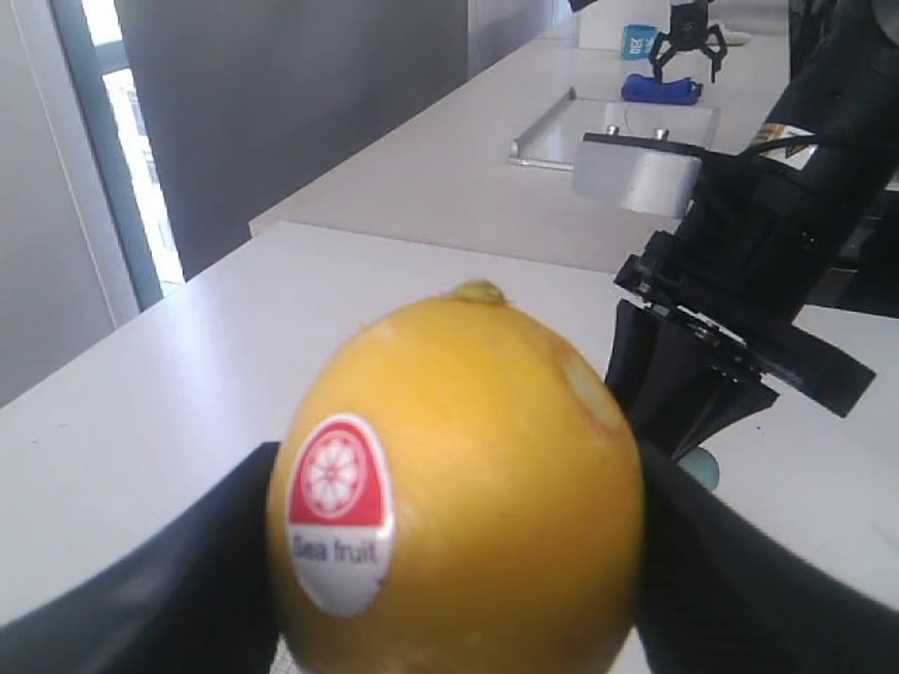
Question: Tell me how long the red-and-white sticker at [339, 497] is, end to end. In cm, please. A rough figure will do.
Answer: 2

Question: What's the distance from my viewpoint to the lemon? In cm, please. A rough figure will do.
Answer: 8

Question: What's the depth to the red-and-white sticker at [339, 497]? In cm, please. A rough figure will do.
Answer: 8

